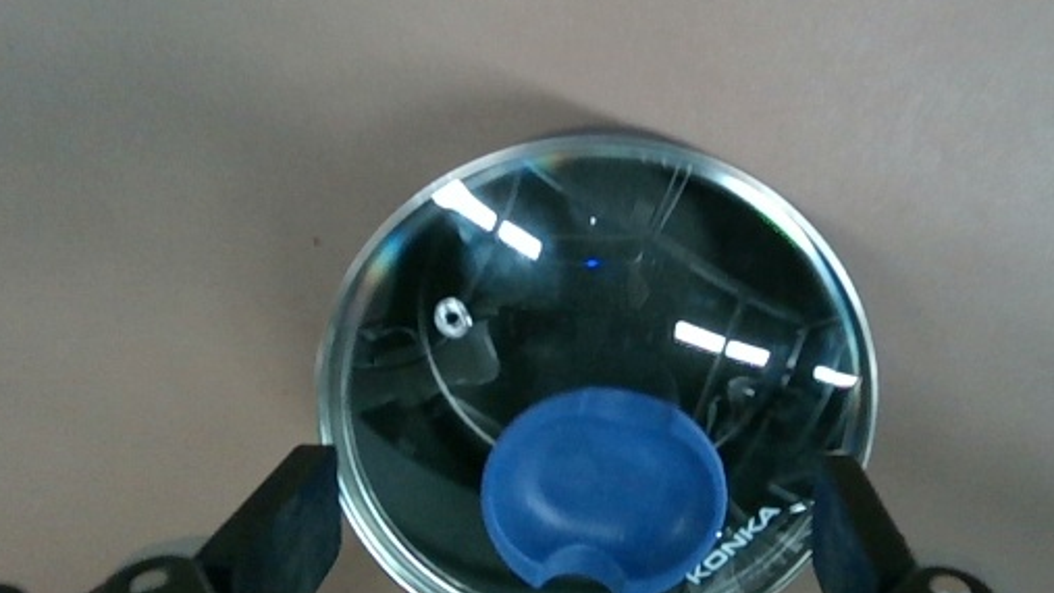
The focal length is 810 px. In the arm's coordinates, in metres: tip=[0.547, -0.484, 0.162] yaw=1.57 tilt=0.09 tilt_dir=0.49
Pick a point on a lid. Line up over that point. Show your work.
Lid: at (591, 259)
Going straight down, the gripper lands at: (581, 385)
Offset right in the image: about 0.004 m
Offset up in the image: about 0.025 m
Image right, in the arm's axes = (cos(yaw), sin(yaw)) = (cos(1.57), sin(1.57)) = (0.001, 1.000)
Image up, in the arm's axes = (-sin(yaw), cos(yaw)) = (-1.000, 0.001)
Move = offset right * image right + offset up * image up = 0.004 * (0.001, 1.000) + 0.025 * (-1.000, 0.001) = (-0.025, 0.004) m
Goal = tip + move = (0.547, -0.484) + (-0.025, 0.004) = (0.522, -0.480) m
Length of the move = sqrt((-0.025)^2 + 0.004^2) = 0.025 m
Lined up before moving (within 0.02 m)? 0.025 >= 0.02, so no
